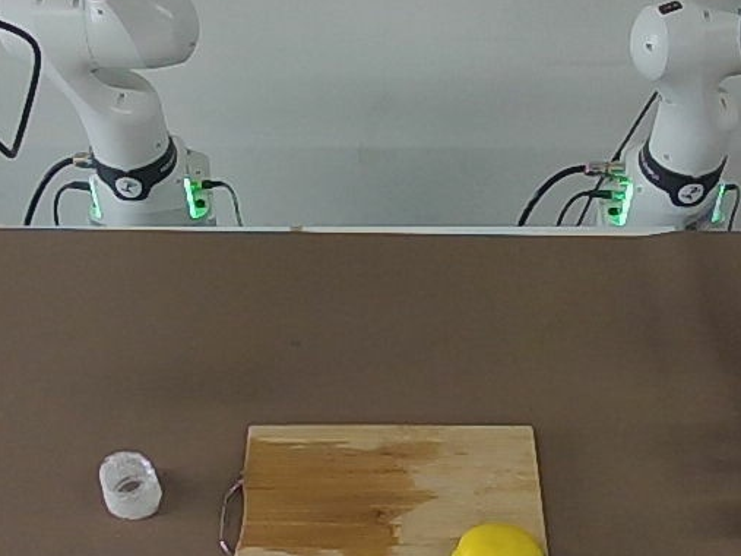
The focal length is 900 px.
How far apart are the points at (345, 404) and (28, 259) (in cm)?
49.3
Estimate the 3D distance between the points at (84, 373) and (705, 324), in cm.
78.1
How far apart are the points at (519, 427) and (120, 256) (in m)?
0.588
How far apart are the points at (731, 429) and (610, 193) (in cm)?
53.1
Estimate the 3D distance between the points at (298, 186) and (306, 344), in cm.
96.7
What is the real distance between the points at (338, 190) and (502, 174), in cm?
36.6
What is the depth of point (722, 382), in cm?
109.4
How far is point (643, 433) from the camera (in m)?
1.054
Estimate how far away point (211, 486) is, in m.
1.005
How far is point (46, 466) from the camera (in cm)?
101.9
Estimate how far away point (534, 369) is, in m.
1.109
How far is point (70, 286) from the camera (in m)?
1.178
